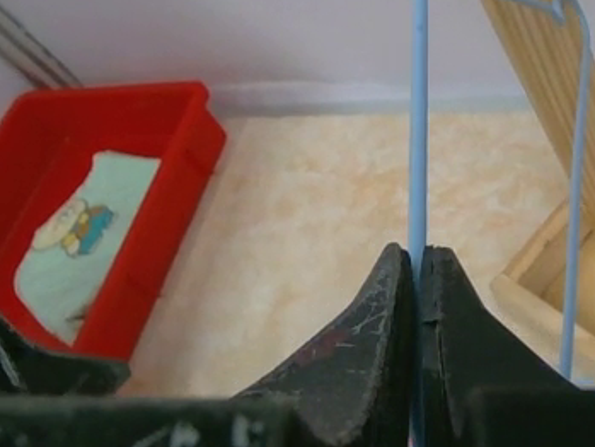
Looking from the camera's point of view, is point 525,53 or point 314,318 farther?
point 314,318

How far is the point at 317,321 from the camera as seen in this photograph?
0.68m

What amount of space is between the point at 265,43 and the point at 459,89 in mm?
221

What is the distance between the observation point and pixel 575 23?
1.331 feet

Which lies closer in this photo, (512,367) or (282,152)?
(512,367)

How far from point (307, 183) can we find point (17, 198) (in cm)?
38.4

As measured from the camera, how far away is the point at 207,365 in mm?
709

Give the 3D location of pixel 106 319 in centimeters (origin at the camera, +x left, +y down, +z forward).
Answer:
(16.6, 8.4, 71.7)

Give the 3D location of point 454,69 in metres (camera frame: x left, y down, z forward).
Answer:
(-0.158, -0.155, 0.722)

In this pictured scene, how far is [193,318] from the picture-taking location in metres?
0.75

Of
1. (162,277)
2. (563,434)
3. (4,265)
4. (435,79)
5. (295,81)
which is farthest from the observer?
(4,265)

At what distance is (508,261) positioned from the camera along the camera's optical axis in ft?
1.99

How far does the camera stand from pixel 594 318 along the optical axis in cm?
54.0

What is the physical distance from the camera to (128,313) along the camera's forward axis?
2.437ft

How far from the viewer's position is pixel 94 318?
0.70 metres

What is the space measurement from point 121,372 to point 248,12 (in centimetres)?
39.3

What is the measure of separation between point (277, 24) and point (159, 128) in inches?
8.00

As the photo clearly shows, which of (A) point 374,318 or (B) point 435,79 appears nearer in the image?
(A) point 374,318

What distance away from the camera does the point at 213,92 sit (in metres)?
0.90

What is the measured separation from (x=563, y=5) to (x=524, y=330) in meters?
0.27

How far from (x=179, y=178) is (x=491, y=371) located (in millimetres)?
717

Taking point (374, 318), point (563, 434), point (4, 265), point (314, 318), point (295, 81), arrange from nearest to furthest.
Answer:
point (563, 434) → point (374, 318) → point (314, 318) → point (295, 81) → point (4, 265)

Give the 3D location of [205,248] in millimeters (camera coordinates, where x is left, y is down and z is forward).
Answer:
(89, 24, 790)
